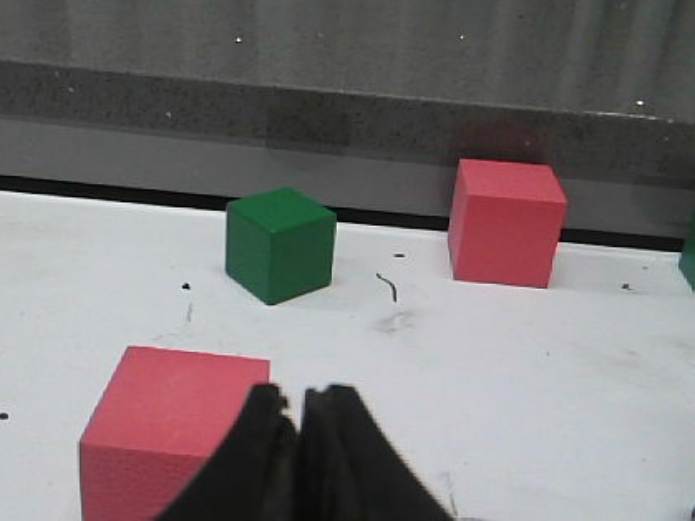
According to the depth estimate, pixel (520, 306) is 502 millimetres from the camera.
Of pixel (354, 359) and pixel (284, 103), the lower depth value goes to pixel (354, 359).
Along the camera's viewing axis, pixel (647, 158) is 554 millimetres out.
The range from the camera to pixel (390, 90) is 555 millimetres.
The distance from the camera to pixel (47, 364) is 409 millimetres.
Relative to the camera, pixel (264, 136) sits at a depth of 564 millimetres.
